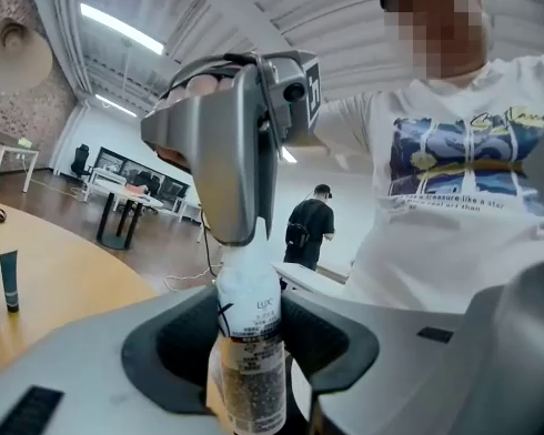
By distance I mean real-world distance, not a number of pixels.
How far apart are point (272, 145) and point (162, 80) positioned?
154.43 inches

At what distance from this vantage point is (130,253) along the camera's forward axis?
6.037 feet

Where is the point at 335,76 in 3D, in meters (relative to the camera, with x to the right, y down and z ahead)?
(0.898, -1.796, 1.710)

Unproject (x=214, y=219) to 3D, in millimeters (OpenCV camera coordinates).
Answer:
(-27, 1, 75)

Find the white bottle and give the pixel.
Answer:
[248,361]

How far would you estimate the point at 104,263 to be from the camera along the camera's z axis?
0.359 meters

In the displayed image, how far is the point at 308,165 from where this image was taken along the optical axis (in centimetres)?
433.1

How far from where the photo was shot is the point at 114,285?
31.3cm

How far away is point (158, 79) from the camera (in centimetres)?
215.4

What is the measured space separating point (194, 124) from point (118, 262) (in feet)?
2.006

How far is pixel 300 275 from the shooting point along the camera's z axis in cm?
138.7

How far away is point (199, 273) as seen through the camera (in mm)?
2396

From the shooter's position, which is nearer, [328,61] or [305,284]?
[305,284]

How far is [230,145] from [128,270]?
1.929ft

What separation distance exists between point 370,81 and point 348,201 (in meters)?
2.549

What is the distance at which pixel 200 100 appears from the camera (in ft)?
0.200

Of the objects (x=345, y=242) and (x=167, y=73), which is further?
(x=345, y=242)

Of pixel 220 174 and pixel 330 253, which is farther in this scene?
pixel 330 253
